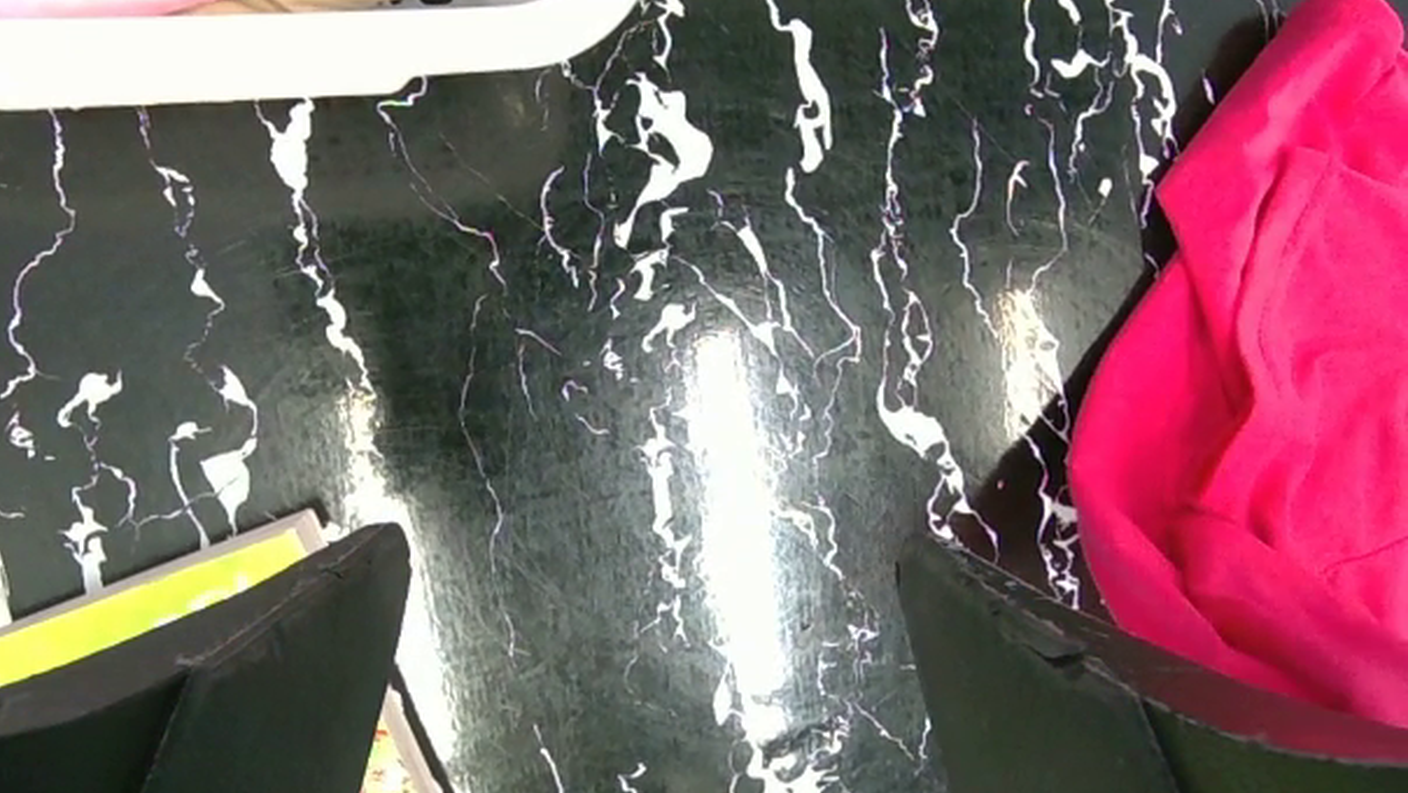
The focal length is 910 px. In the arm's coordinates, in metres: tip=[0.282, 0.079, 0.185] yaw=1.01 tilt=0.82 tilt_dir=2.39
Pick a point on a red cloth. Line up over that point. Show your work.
Red cloth: pixel (1238, 448)
Where the gripper would land: (557, 460)
Offset right in the picture ~ 0.259 m
Offset up in the picture ~ 0.005 m
Picture right, in the arm's axes = (cos(yaw), sin(yaw)) = (cos(1.01), sin(1.01)) = (0.532, 0.847)
Picture up, in the arm's axes = (-sin(yaw), cos(yaw)) = (-0.847, 0.532)
Move = offset right * picture right + offset up * picture up = 0.259 * (0.532, 0.847) + 0.005 * (-0.847, 0.532) = (0.134, 0.222) m
New position = tip + move = (0.282, 0.079) + (0.134, 0.222) = (0.416, 0.301) m
Distance to move = sqrt(0.134**2 + 0.222**2) = 0.259 m
Lined up already (within 0.02 m)? 0.259 >= 0.02, so no
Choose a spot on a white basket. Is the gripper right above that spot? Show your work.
White basket: pixel (539, 1)
Where the gripper would land: (557, 460)
Offset right in the picture ~ -0.014 m
Offset up in the picture ~ 0.114 m
Picture right, in the arm's axes = (cos(yaw), sin(yaw)) = (cos(1.01), sin(1.01)) = (0.532, 0.847)
Picture up, in the arm's axes = (-sin(yaw), cos(yaw)) = (-0.847, 0.532)
Move = offset right * picture right + offset up * picture up = -0.014 * (0.532, 0.847) + 0.114 * (-0.847, 0.532) = (-0.104, 0.049) m
New position = tip + move = (0.282, 0.079) + (-0.104, 0.049) = (0.178, 0.128) m
Distance to move = sqrt((-0.104)**2 + 0.049**2) = 0.115 m
Lined up (within 0.02 m)? 0.115 >= 0.02, so no
